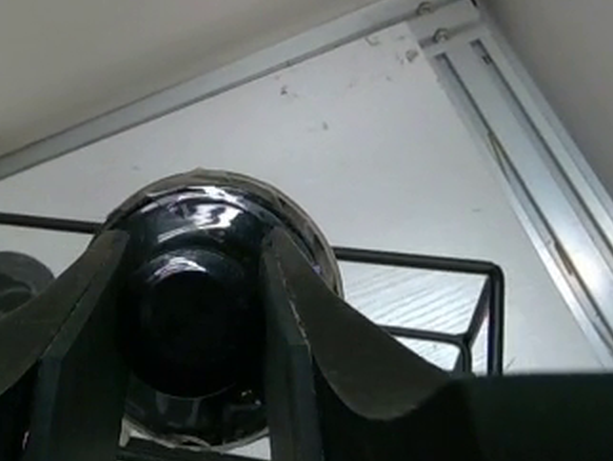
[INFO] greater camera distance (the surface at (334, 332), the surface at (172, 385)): surface at (172, 385)
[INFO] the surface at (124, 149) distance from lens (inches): 23.1
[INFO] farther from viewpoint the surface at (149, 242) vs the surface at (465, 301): surface at (465, 301)
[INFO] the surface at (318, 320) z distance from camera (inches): 3.9
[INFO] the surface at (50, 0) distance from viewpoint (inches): 19.1
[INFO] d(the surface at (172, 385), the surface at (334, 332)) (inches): 1.9
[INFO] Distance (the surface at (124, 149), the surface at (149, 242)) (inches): 18.4
